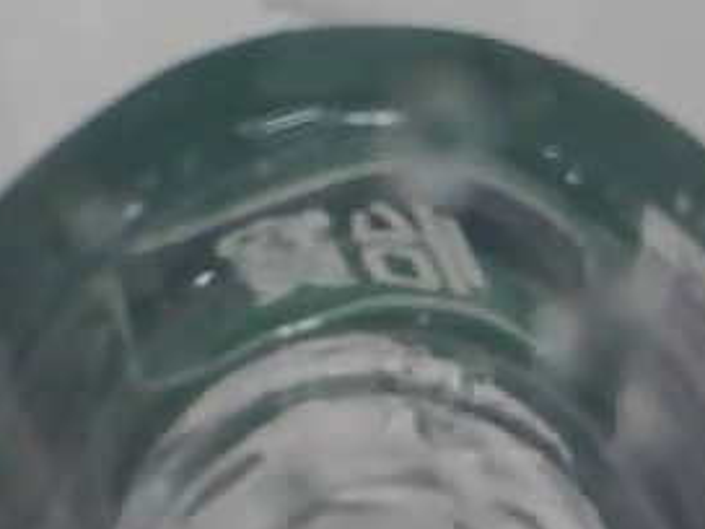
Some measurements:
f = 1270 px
Q1. What's the depth to the point at 141,3? Reply in plain English.
A1. Looks like 52.2 cm.

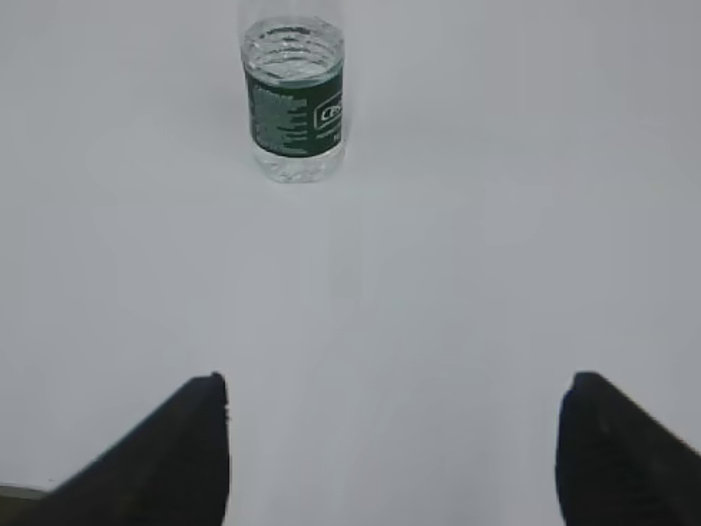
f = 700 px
Q2. What's the depth to the point at 288,138? Reply in plain English.
A2. Looks like 42.3 cm.

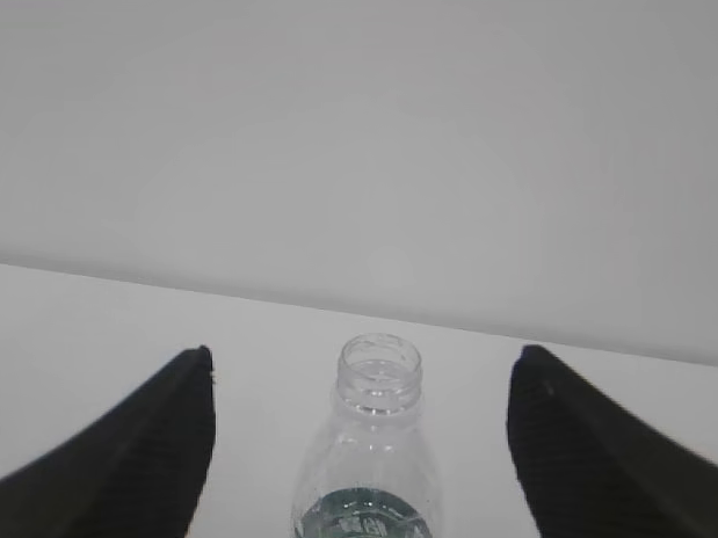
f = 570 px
Q3. What's the depth to the point at 425,191? Reply in plain English.
A3. Looks like 48.9 cm.

